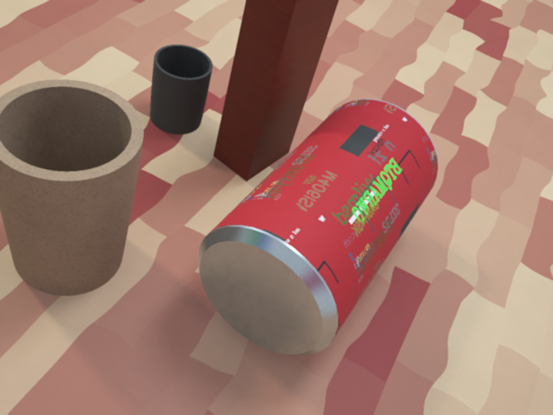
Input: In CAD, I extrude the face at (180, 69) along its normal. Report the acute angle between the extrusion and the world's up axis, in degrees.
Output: 89°
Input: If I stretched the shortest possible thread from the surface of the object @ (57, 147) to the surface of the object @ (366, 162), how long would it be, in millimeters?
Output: 32 millimeters
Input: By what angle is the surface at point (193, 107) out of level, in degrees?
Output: 89°
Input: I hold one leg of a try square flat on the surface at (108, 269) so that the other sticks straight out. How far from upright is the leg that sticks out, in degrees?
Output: 86°
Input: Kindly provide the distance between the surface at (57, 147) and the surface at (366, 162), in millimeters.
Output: 133 millimeters
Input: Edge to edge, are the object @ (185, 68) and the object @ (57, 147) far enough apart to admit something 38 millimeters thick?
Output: yep
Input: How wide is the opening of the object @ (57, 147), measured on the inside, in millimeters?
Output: 47 millimeters
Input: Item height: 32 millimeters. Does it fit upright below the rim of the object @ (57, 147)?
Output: yep
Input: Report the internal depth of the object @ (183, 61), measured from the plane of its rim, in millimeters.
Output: 31 millimeters
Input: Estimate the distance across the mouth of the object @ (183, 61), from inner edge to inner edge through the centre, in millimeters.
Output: 29 millimeters
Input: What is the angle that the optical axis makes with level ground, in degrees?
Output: 46°
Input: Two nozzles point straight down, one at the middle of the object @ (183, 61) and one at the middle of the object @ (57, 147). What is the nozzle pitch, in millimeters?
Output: 113 millimeters
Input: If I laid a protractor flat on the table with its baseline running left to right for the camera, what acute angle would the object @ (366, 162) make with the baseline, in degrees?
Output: 58°
